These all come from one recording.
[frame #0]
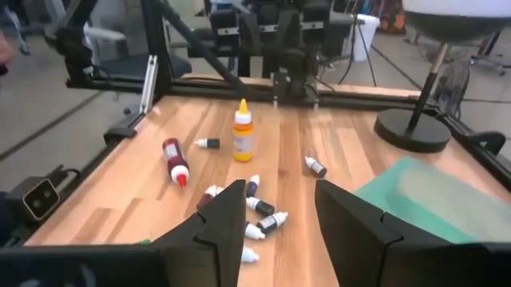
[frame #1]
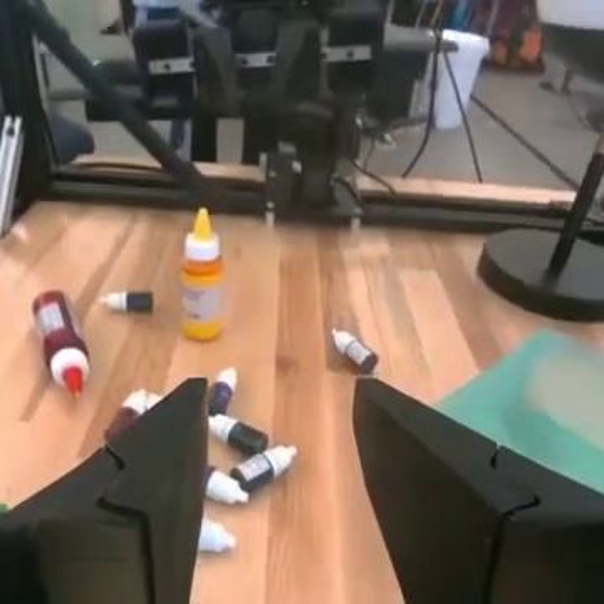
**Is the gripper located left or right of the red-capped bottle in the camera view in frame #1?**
right

